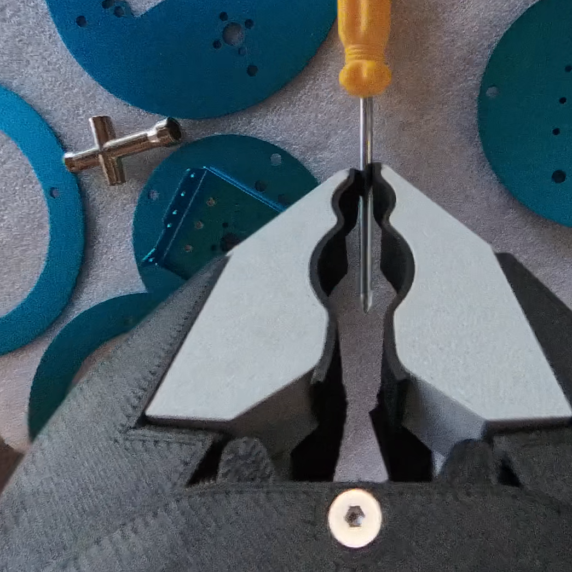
Work out how far the metal cross wrench located at (122, 147) is from the camera's viewpoint. (in inches) Format: JSON -> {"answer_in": 6.7}
Work out how far pixel (570, 415) is from the camera's viewpoint. (in inches) Format: JSON -> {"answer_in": 2.4}
Work out how far pixel (97, 212) is from the camera's viewpoint. (in inches) Format: JSON -> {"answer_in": 7.5}
Work out how far the disc located at (213, 215) is from the camera's viewpoint. (in inches) Format: JSON -> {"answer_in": 6.6}
Work out how far pixel (224, 412) is from the camera's viewpoint. (in inches) Format: JSON -> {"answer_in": 2.8}
